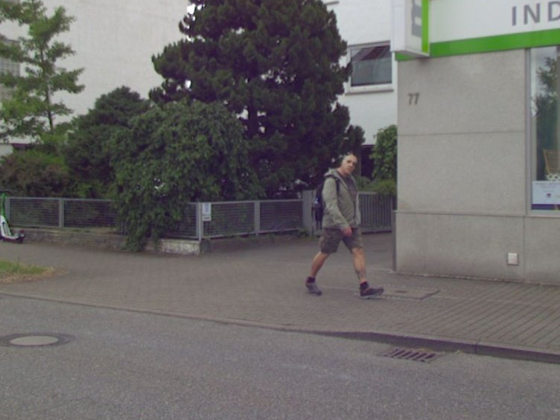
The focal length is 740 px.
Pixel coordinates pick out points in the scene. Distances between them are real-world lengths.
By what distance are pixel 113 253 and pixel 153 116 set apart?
107 inches

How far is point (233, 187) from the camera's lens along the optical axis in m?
14.8

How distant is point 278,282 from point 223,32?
23.0ft

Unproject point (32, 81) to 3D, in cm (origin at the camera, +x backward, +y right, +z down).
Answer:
(-2082, -718, -361)

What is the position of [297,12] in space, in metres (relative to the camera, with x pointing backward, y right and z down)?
(-15.60, 0.36, -4.09)

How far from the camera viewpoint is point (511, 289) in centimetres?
946

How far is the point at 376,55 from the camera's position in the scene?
2571 centimetres

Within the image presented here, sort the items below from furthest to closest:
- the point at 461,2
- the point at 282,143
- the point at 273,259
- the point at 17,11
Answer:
the point at 17,11 → the point at 282,143 → the point at 273,259 → the point at 461,2

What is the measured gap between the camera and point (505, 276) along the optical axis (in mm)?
10089

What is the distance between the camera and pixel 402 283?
10073 millimetres

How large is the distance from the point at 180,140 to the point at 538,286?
274 inches

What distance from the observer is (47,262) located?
12.8 metres

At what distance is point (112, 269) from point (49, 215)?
791cm

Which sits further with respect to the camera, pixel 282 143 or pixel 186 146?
pixel 282 143

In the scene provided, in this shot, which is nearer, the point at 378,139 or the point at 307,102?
the point at 307,102

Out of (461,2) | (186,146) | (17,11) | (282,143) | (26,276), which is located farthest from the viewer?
(17,11)

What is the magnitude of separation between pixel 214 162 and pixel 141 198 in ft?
5.49

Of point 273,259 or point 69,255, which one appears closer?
point 273,259

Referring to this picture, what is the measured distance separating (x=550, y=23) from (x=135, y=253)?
8.24 metres

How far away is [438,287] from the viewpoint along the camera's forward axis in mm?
9829

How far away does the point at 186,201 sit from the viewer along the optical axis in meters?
13.7

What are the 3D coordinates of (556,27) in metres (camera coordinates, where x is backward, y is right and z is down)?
(-9.57, 3.54, -2.28)

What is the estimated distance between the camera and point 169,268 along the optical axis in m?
11.8
